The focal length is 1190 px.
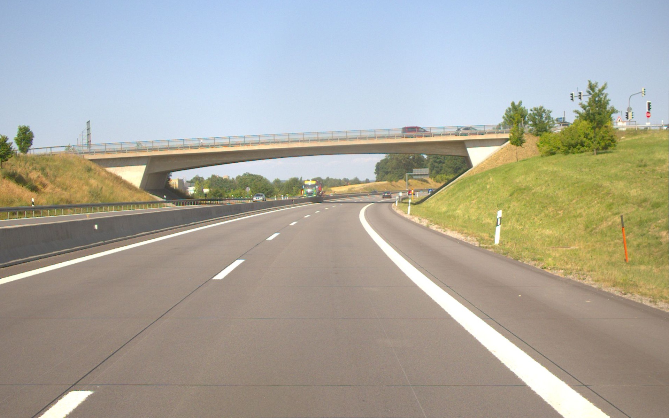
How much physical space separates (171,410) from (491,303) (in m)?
8.73

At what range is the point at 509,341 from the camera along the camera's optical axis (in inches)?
478

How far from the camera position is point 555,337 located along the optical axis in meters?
12.4

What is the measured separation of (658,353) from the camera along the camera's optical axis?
1130 cm

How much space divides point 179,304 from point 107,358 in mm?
5054

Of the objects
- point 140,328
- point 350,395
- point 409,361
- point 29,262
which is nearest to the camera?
point 350,395

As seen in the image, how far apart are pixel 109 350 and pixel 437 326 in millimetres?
3964

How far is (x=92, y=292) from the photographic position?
1771 centimetres

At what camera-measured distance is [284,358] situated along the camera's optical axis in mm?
10715

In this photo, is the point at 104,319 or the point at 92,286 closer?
the point at 104,319

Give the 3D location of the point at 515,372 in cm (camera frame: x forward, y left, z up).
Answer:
(1013, -156, -141)

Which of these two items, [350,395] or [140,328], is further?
[140,328]

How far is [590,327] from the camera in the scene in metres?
13.4

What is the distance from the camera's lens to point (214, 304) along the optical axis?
51.9 feet

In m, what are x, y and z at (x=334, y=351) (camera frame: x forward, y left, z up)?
(11.31, -0.02, -1.38)

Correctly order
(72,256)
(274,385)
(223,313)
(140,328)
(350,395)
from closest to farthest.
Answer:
(350,395), (274,385), (140,328), (223,313), (72,256)

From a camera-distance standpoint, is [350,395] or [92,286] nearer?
[350,395]

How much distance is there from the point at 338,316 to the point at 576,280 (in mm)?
7069

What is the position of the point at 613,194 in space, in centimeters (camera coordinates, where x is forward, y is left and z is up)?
(5035, -1183, 43)

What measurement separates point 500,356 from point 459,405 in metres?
2.61

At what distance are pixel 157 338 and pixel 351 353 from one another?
7.25 ft

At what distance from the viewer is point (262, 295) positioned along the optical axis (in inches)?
681

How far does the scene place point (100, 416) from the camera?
793 cm
